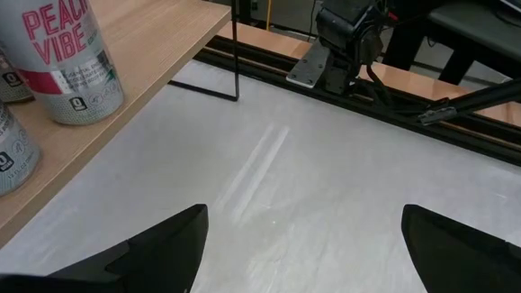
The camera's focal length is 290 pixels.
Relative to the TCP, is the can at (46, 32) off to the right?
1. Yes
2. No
2. No
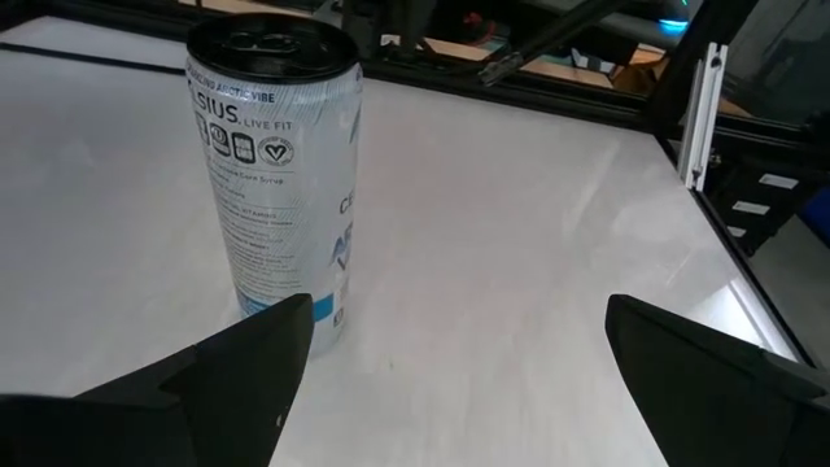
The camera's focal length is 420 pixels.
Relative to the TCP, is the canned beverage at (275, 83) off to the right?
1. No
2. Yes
1. No
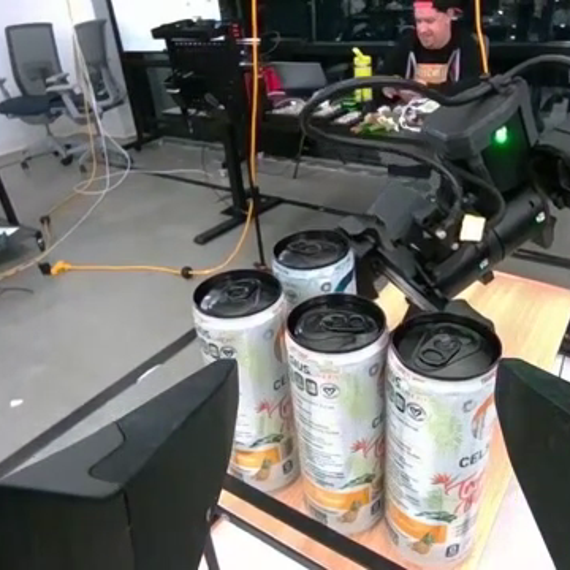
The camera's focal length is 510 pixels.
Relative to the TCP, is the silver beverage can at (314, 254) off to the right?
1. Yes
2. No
2. No
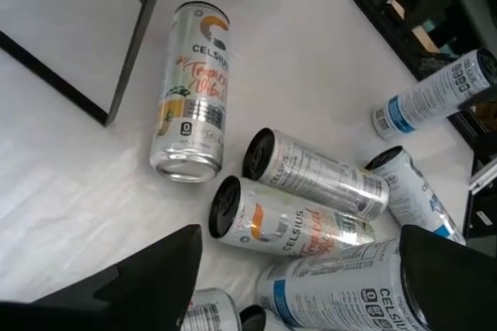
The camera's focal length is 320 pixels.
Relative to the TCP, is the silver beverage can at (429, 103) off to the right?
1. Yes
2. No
1. Yes
